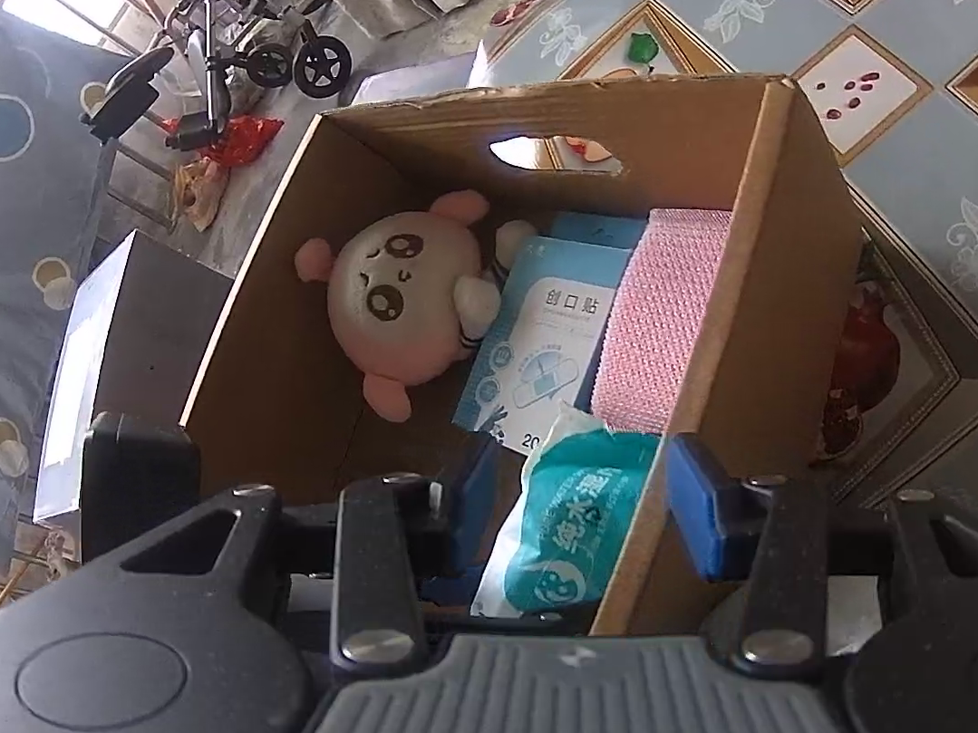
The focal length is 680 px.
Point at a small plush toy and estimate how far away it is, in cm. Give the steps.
Pixel: (414, 299)
Edge pixels: (338, 340), (526, 239)
Apparent size = sqrt((526 - 338)^2 + (340 - 239)^2) = 213 px
Actual size: about 12.1 cm
Depth = focal length * actual size / apparent size = 680 * 12.1 / 213 = 38.6 cm
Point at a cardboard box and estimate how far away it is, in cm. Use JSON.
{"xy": [274, 409], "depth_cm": 37.5}
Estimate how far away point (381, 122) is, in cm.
36.8
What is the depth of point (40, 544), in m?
1.736
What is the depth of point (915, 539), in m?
0.074
